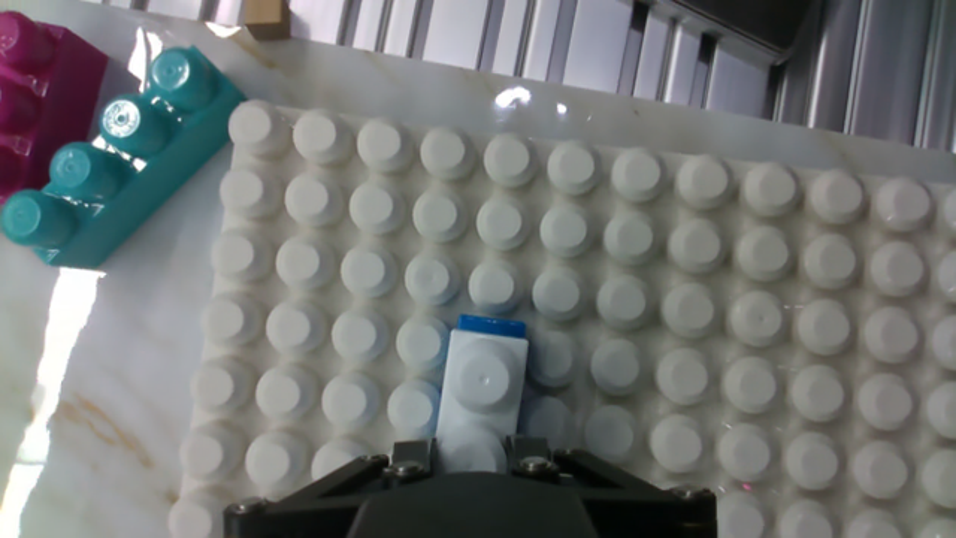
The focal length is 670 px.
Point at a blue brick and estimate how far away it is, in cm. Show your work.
Location: (75, 218)
Opposite edges: (35, 250), (220, 72)
Apparent size = √((220 − 35)² + (250 − 72)²) = 257 px
Real size ≈ 12.2 cm
Depth = focal length × real size / apparent size = 670 × 12.2 / 257 = 31.8 cm
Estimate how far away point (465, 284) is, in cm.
33.1
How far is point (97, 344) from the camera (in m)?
0.364
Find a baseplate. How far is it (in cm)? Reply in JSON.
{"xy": [728, 289], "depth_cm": 32.9}
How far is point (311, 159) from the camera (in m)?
0.333
